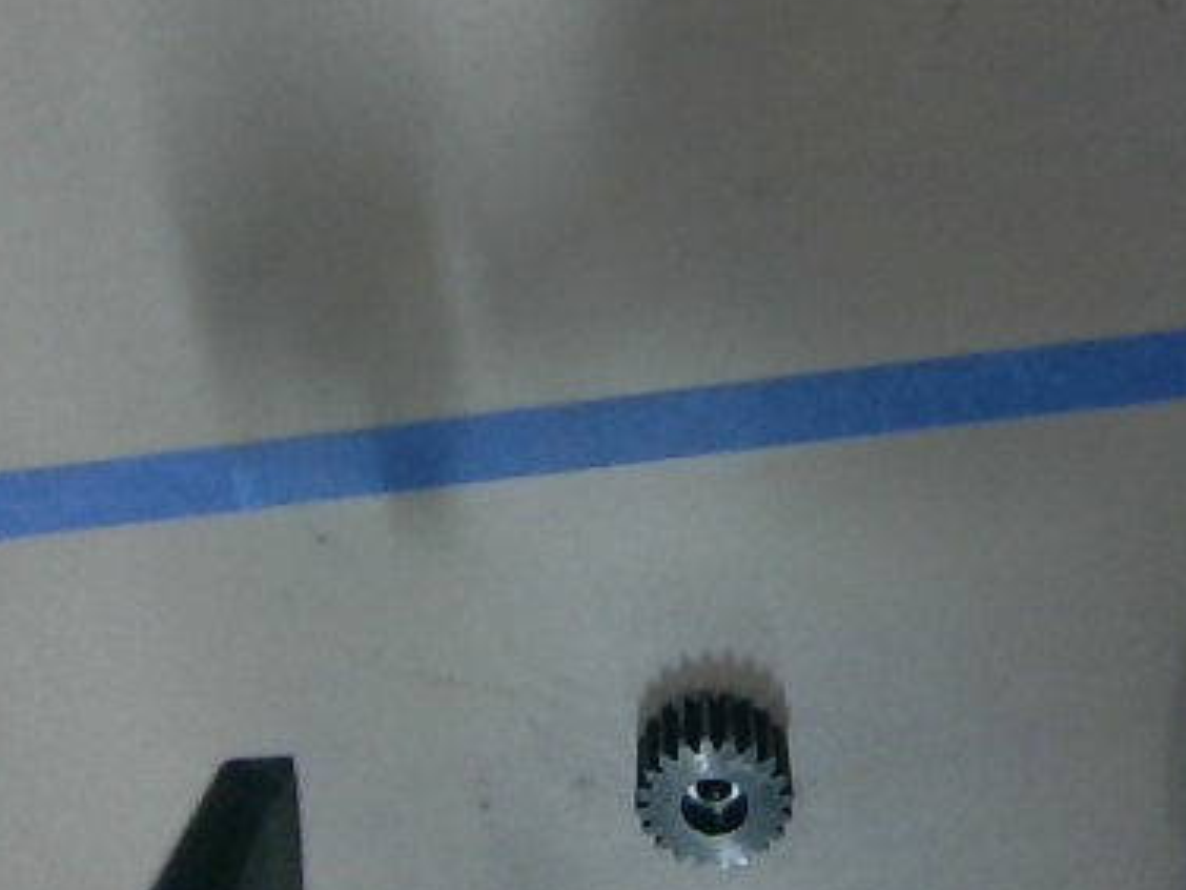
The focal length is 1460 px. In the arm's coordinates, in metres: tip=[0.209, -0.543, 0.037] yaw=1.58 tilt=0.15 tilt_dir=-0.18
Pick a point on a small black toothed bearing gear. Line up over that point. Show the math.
Small black toothed bearing gear: at (711, 749)
Where the gripper would land: (724, 596)
Error right in the image ≈ -0.002 m
Error up in the image ≈ -0.018 m
Image right, in the arm's axes = (cos(yaw), sin(yaw)) = (cos(1.58), sin(1.58)) = (-0.009, 1.000)
Image up, in the arm's axes = (-sin(yaw), cos(yaw)) = (-1.000, -0.009)
Move = error right * image right + error up * image up = -0.002 * (-0.009, 1.000) + (-0.018) * (-1.000, -0.009) = (0.018, -0.002) m
Goal = tip + move = (0.209, -0.543) + (0.018, -0.002) = (0.227, -0.545) m
Distance to move = sqrt(0.018^2 + (-0.002)^2) = 0.018 m
Lined up already (within 0.02 m)? 0.018 < 0.02, so yes
